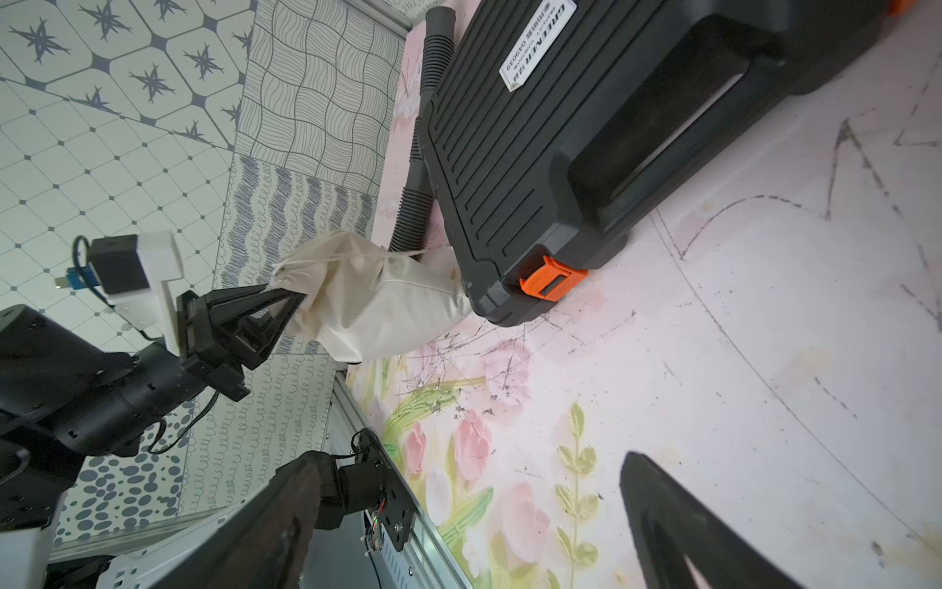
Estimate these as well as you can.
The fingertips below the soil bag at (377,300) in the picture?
yes

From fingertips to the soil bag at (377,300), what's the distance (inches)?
11.6 inches

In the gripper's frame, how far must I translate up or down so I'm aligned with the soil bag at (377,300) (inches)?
down 3.5 inches

